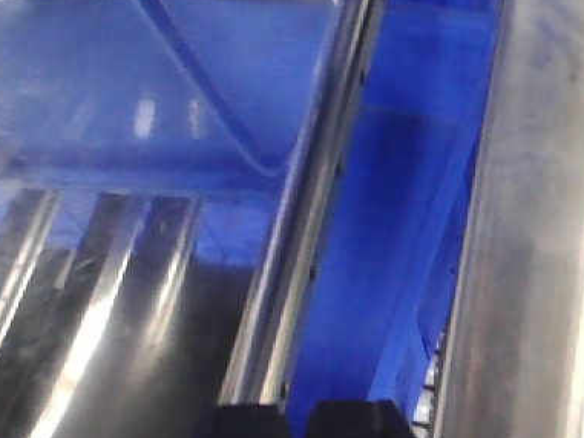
Is pixel (393, 107) less than 40 centimeters away from where the picture was taken?
No.
Is pixel (45, 95) less than 10 centimeters away from where the picture was taken?
No.
Is pixel (75, 198) less than 40 centimeters away from where the picture was taken?
Yes.
Is pixel (246, 186) less than 20 centimeters away from where the picture was taken?
No.
